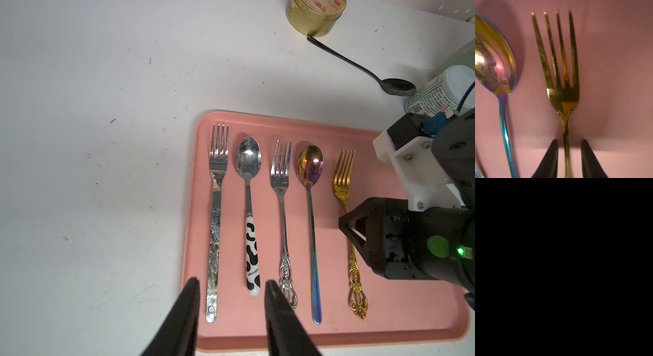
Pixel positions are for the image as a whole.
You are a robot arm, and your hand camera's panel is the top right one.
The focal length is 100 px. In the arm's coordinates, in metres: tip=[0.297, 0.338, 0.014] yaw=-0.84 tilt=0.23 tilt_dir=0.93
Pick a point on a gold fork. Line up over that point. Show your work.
Gold fork: at (563, 95)
Spot straight below the gripper: (569, 145)
Error right in the picture ~ -0.006 m
Error up in the picture ~ 0.047 m
Picture right, in the arm's axes = (cos(yaw), sin(yaw)) = (cos(-0.84), sin(-0.84)) = (0.667, -0.745)
Picture up, in the arm's axes = (-sin(yaw), cos(yaw)) = (0.745, 0.667)
Move = error right * picture right + error up * picture up = -0.006 * (0.667, -0.745) + 0.047 * (0.745, 0.667) = (0.031, 0.036) m
Target = tip + move = (0.297, 0.338) + (0.031, 0.036) = (0.328, 0.374) m
Distance to move = sqrt(0.031**2 + 0.036**2) = 0.048 m
Lined up before moving (within 0.02 m)? 0.048 >= 0.02, so no
